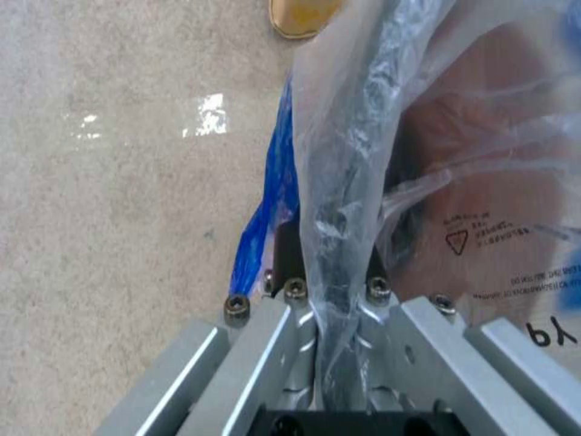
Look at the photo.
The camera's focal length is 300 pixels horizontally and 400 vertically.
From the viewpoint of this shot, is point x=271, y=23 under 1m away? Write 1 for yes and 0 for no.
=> 1
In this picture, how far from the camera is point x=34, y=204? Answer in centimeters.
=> around 41cm
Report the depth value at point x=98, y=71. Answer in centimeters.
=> around 42cm
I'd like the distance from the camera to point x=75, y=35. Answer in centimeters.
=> around 42cm
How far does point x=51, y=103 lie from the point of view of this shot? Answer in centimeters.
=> around 42cm
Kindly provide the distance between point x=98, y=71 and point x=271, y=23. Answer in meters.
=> around 0.26m
